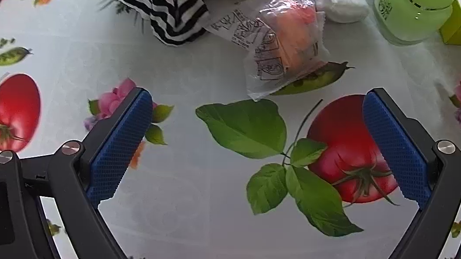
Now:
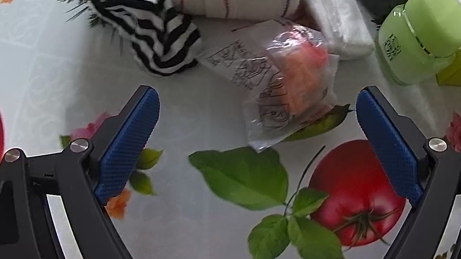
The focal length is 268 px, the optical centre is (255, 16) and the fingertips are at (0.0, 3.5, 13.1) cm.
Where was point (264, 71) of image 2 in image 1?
[257, 30]
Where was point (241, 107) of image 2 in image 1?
[242, 64]
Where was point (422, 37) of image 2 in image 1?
out of view
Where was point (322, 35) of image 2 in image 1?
out of view
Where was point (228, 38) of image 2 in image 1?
[231, 9]
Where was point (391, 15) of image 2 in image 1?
out of view
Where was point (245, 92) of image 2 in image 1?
[244, 50]
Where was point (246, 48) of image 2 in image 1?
[245, 15]
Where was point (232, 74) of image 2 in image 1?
[231, 35]
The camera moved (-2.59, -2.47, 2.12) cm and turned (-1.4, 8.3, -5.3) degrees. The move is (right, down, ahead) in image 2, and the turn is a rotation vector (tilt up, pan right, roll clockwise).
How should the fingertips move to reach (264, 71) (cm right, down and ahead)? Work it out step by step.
Same point in image 1: (257, 30)
Lens distortion: small
Corrected for the turn = (257, 30) rotated by (1.4, -8.3, 5.3) degrees = (217, 22)
Shift in y = 22 - 71 = -49 px
Pixels from centre = 22 - 16 = 6 px
Depth = (focal length * move down - pixels from centre * move ahead) / shift = (268 * (-2.47) - 6 * 2.12) / (-49) = (-661.96 - 12.72) / (-49) = -674.68 / (-49) = 13.8 cm
Right of the camera = (x - centre x) * depth / focal length = (264 - 255) * 13.8 / 268 = 0.5 cm
Down from the camera = (y - centre y) * depth / focal length = (71 - 16) * 13.8 / 268 = 2.8 cm
From the fingertips = (right, down, depth) - fingertips = (0.5, 2.8, 13.8) - (0.0, 3.5, 13.1) = (0.5, -0.7, 0.7) cm
Between the fingers? maybe
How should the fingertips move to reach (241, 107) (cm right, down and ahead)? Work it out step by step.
Same point in image 1: (242, 64)
Lens distortion: small
Corrected for the turn = (242, 64) rotated by (1.4, -8.3, 5.3) degrees = (199, 55)
Shift in y = 55 - 107 = -52 px
Pixels from centre = 55 - 16 = 39 px
Depth = (focal length * move down - pixels from centre * move ahead) / shift = (268 * (-2.47) - 39 * 2.12) / (-52) = (-661.96 - 82.68) / (-52) = -744.64 / (-52) = 14.3 cm
Right of the camera ~ -0.8 cm
Down from the camera ~ 5.1 cm
From the fingertips = (right, down, depth) - fingertips = (-0.8, 5.1, 14.3) - (0.0, 3.5, 13.1) = (-0.8, 1.6, 1.2) cm
Between the fingers? no
